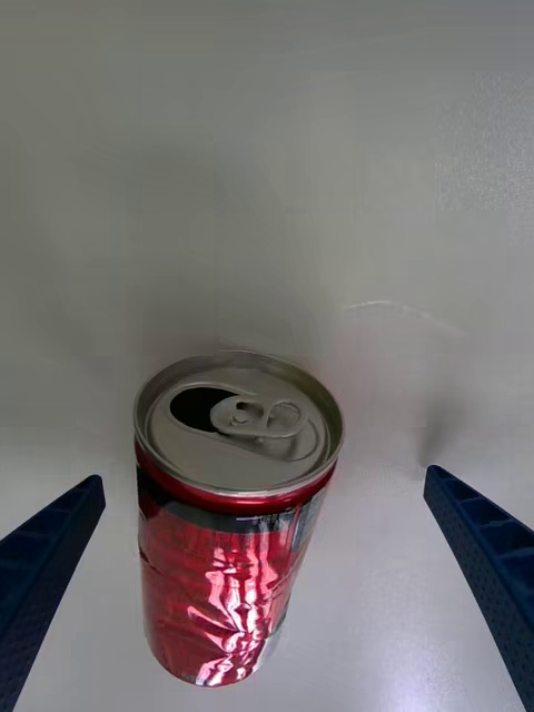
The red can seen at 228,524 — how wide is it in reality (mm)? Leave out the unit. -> 47
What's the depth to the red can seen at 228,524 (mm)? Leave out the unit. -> 97
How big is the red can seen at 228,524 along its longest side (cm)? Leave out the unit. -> 10.5
